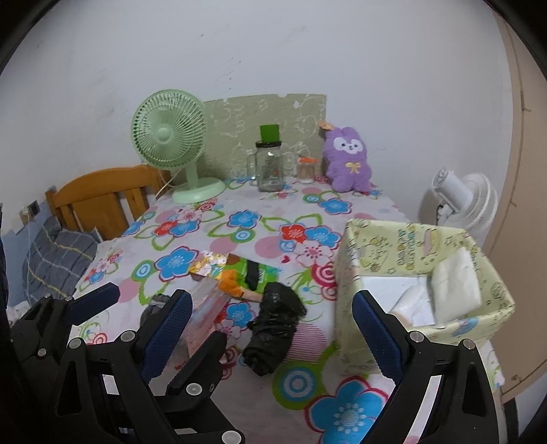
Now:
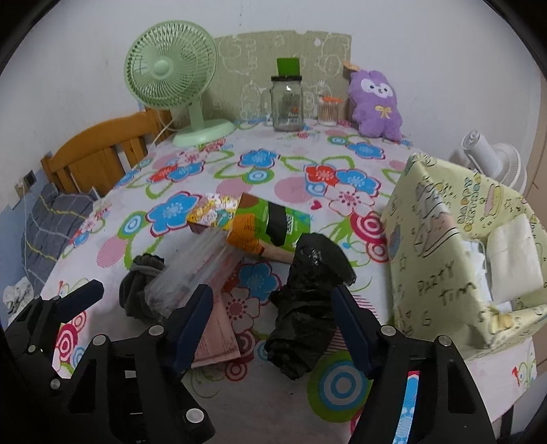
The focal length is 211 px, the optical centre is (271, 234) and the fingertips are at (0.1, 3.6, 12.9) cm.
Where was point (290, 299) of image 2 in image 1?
[259, 325]
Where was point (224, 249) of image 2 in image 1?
[216, 293]
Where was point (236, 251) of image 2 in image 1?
[225, 294]
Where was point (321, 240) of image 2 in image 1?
[279, 287]
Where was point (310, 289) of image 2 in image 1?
[272, 318]
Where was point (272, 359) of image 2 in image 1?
[247, 362]
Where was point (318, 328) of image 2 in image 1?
[277, 342]
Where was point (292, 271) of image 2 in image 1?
[261, 307]
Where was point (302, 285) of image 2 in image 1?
[267, 315]
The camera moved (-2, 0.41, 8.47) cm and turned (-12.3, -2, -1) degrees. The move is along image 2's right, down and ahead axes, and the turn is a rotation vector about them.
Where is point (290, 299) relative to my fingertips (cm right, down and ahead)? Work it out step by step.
Same point in image 1: (259, 325)
Lens distortion: too large to triangulate
Depth by eye ≈ 14.6 cm
Right of the camera ≈ 1.4 cm
Down from the camera ≈ 4.7 cm
From the fingertips = (right, down, depth) − fingertips = (1.4, 4.7, 14.6) − (0.1, 3.6, 12.9) = (1.3, 1.1, 1.7) cm
Between the fingers? maybe
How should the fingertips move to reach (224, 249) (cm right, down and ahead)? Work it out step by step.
Same point in image 1: (216, 293)
Lens distortion: small
Corrected for the turn = (216, 293) rotated by (12.3, 2, 1) degrees = (225, 245)
Disparity in y = 245 − 249 = -4 px, too small to triangulate
Depth by eye ≈ 18.1 cm
Right of the camera = (x − centre x) × depth ÷ focal length = (224 − 271) × 18.1 ÷ 211 = -4.0 cm
Down from the camera = (y − centre y) × depth ÷ focal length = (249 − 234) × 18.1 ÷ 211 = 1.3 cm
From the fingertips = (right, down, depth) − fingertips = (-4.0, 1.3, 18.1) − (0.1, 3.6, 12.9) = (-4.1, -2.3, 5.2) cm
Between the fingers? no
